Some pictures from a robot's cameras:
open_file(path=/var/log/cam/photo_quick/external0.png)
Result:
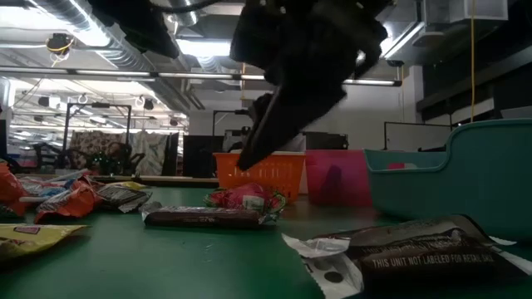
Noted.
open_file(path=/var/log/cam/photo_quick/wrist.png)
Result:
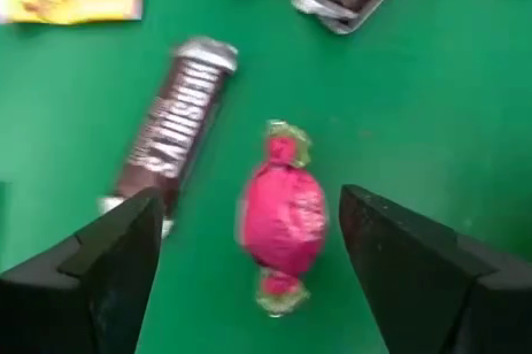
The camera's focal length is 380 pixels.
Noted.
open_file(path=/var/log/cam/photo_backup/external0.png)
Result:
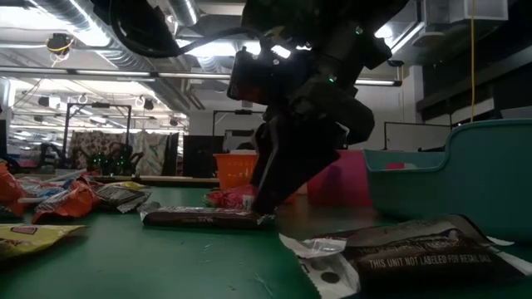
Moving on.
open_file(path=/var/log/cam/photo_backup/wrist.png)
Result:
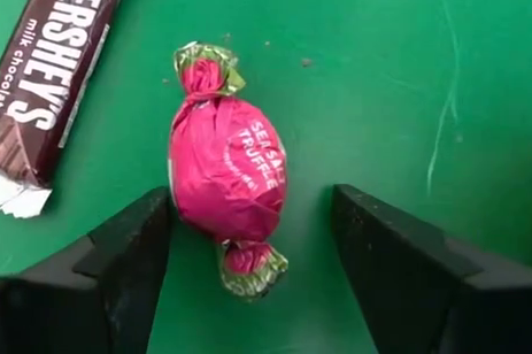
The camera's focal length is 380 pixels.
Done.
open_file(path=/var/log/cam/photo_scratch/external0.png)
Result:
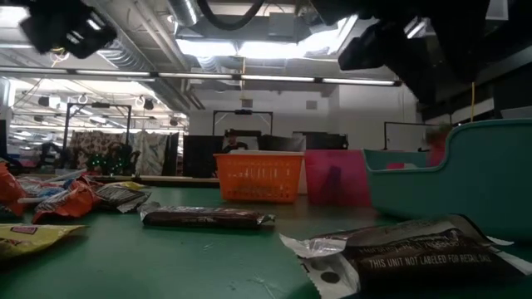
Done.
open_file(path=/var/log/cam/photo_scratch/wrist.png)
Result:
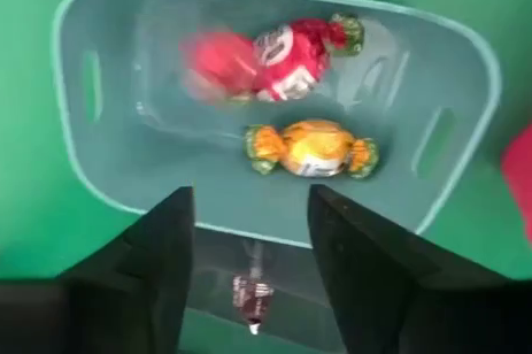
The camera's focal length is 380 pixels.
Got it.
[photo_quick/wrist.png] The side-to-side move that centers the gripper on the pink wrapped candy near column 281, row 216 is 1.3cm right.
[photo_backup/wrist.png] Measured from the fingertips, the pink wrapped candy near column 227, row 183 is 2.8cm away.
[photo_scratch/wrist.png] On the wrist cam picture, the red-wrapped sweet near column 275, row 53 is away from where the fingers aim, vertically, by 3.6cm up.
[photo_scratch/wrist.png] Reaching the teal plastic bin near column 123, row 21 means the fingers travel 5.2cm left, 4.9cm up and 8.6cm forward.
